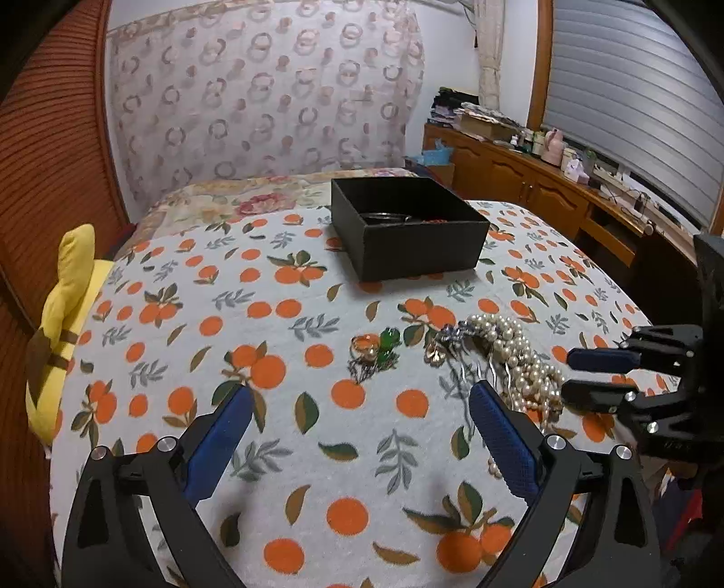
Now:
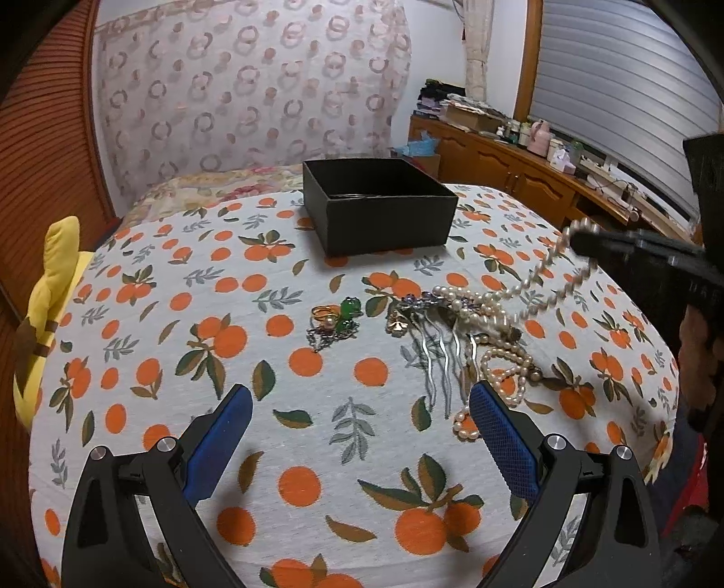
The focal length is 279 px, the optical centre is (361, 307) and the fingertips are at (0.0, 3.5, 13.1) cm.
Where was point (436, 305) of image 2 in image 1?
[473, 335]
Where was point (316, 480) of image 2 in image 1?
[363, 510]
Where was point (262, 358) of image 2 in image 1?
[303, 390]
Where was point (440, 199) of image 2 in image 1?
[474, 224]
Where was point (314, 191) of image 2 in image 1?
[346, 213]
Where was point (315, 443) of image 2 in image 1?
[361, 474]
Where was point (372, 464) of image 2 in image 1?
[416, 493]
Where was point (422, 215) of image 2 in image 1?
[456, 240]
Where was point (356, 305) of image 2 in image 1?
[396, 336]
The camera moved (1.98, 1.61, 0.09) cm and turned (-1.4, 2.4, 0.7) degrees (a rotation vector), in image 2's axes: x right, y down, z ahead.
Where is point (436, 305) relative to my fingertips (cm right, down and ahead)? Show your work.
In image 1: (473, 335)
Lens distortion: too large to triangulate
Depth ≈ 19.9 cm
Right of the camera ≈ 5.5 cm
Down from the camera ≈ -0.2 cm
From the fingertips = (right, down, depth) − fingertips = (5.5, -0.2, 19.9) − (0.0, 3.5, 13.1) = (5.5, -3.7, 6.8) cm
Would the fingertips close on that exact spot? no
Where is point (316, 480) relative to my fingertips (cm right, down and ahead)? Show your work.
In image 1: (363, 510)
Lens distortion: too large to triangulate
Depth ≈ 11.8 cm
Right of the camera ≈ -2.3 cm
Down from the camera ≈ 8.6 cm
From the fingertips = (right, down, depth) − fingertips = (-2.3, 8.6, 11.8) − (0.0, 3.5, 13.1) = (-2.3, 5.1, -1.3) cm
Would the fingertips close on that exact spot? no
